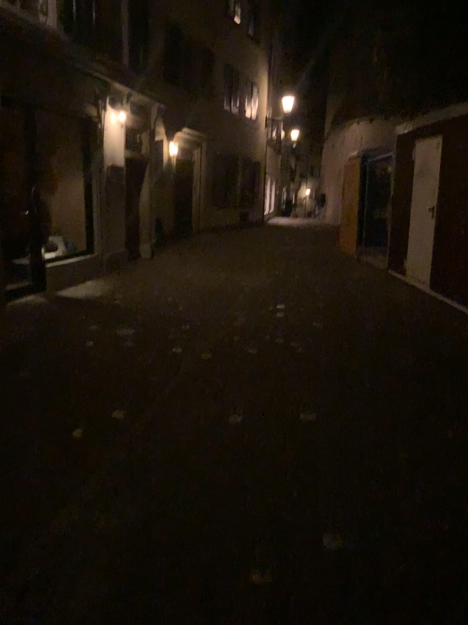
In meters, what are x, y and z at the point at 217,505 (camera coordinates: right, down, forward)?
(-0.07, 0.92, 2.41)

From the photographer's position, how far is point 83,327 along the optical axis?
16.1ft

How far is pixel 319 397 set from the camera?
11.7 feet

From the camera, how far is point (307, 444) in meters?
2.94

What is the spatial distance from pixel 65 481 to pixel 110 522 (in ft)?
1.36

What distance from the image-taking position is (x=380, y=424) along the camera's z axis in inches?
125

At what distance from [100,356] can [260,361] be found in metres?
1.32

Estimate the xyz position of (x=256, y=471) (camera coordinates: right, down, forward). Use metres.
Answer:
(0.12, 0.85, 2.67)

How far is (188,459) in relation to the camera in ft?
9.18

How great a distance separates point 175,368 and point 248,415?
100cm

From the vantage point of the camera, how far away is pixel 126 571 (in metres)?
2.01

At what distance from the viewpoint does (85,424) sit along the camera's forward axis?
10.3 ft

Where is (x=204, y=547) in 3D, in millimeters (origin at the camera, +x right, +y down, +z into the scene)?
(-117, 994, 2148)

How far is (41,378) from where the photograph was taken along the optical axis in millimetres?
3719

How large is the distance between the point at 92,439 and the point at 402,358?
2617mm

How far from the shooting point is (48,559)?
2.08 meters
